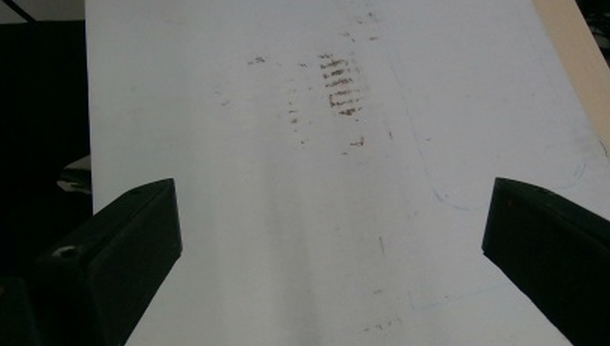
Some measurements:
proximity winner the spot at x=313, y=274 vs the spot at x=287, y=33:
the spot at x=313, y=274
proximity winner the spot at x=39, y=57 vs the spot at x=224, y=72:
the spot at x=224, y=72
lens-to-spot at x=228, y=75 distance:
319 mm
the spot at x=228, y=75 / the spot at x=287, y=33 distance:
78 mm
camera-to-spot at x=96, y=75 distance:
304 mm
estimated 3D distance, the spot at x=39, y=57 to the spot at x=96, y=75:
198 mm
